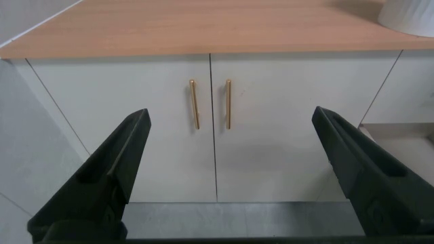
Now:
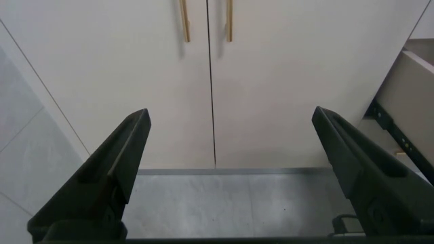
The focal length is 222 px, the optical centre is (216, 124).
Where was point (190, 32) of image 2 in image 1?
[199, 121]
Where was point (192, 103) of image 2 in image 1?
[199, 161]
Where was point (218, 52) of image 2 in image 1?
[220, 132]
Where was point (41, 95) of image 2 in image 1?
[81, 154]
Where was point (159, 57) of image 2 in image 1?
[175, 134]
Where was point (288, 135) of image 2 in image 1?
[276, 180]
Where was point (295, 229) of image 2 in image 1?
out of view
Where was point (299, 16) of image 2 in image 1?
[279, 113]
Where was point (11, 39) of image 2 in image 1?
[66, 123]
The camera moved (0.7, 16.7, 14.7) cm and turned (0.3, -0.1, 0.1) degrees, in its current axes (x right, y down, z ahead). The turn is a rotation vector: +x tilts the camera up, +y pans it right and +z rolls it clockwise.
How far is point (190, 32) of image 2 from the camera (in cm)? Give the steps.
In image 1: (199, 121)
Lens distortion: small
With the camera's turn undone = (199, 121) rotated by (-0.3, 0.1, -0.1) degrees = (199, 122)
Shift in y = 122 - 32 = 90 px
Pixels from centre = 122 - 124 = -2 px
Depth = (focal length * move down - pixels from centre * move ahead) / shift = (222 * 16.7 - (-2) * 14.7) / 90 = (3707.4 - (-29.4)) / 90 = 3736.8 / 90 = 41.5 cm
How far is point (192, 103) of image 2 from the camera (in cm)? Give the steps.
In image 1: (199, 161)
Lens distortion: small
With the camera's turn undone = (199, 161) rotated by (-0.3, 0.1, -0.1) degrees = (199, 162)
Shift in y = 162 - 103 = 59 px
Pixels from centre = 162 - 124 = 38 px
Depth = (focal length * move down - pixels from centre * move ahead) / shift = (222 * 16.7 - 38 * 14.7) / 59 = (3707.4 - 558.6) / 59 = 3148.8 / 59 = 53.4 cm
